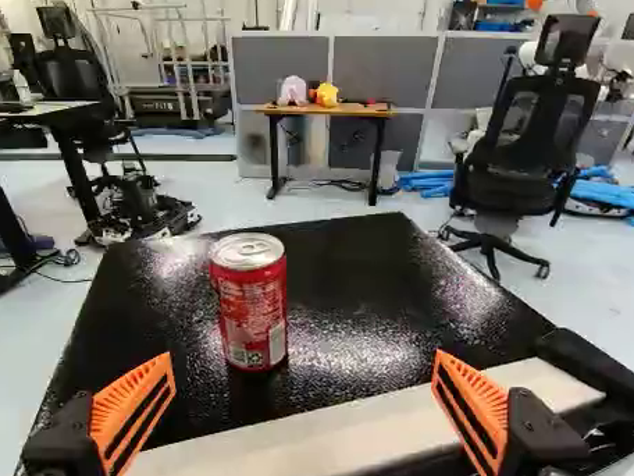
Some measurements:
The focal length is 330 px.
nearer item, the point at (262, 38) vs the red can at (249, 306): red can at (249, 306)
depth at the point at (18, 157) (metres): 4.01
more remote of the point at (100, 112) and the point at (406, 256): point at (100, 112)
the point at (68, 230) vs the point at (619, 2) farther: point at (619, 2)
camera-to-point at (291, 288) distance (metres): 0.38
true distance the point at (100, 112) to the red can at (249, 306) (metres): 2.37
